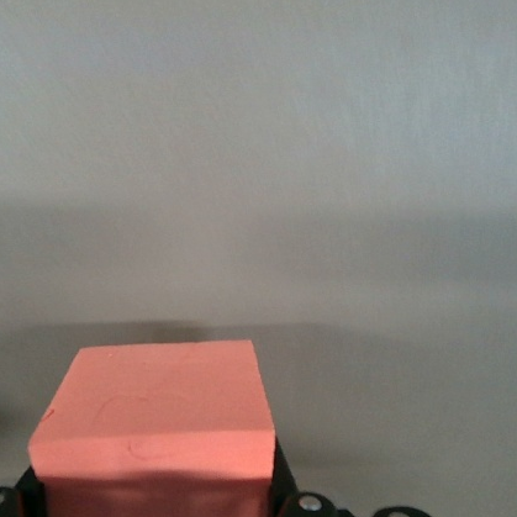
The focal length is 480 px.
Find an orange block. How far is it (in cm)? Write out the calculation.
Pixel: (152, 444)
Edge pixels: (31, 460), (272, 460)
Size in pixels = 272 − 31 = 241 px
True size ≈ 6.0 cm
Depth = focal length × true size ÷ size in pixels = 480 × 6.0 ÷ 241 = 12.0 cm
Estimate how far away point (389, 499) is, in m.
0.24
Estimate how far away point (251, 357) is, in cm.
15.3
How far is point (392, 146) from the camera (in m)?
0.20
